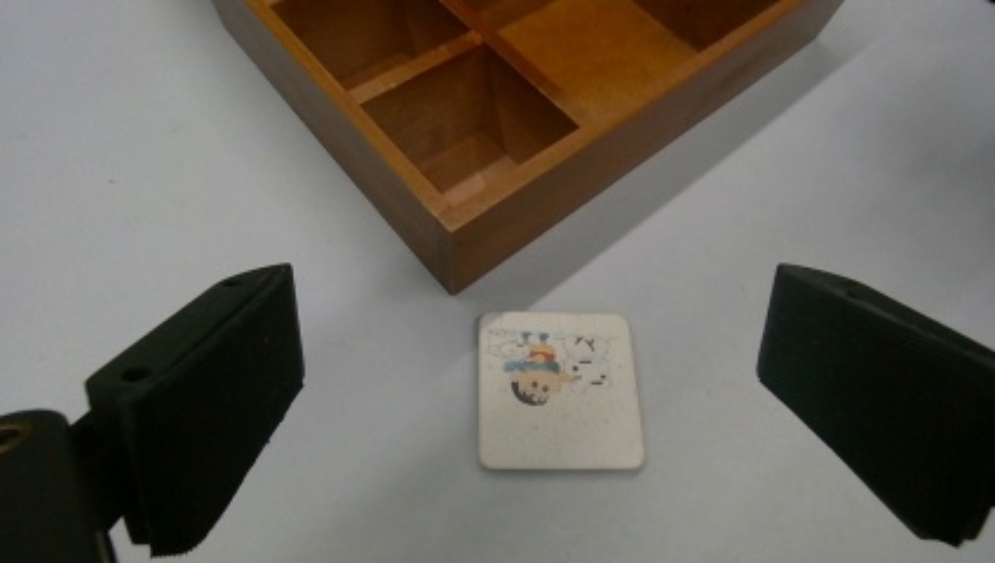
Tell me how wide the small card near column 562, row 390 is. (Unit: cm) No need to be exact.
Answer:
Approximately 6 centimetres
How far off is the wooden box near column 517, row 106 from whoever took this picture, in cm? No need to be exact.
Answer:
Approximately 20 centimetres
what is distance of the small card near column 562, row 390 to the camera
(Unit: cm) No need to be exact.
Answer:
Approximately 18 centimetres
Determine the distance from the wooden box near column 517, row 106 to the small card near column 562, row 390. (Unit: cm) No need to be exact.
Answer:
Approximately 11 centimetres
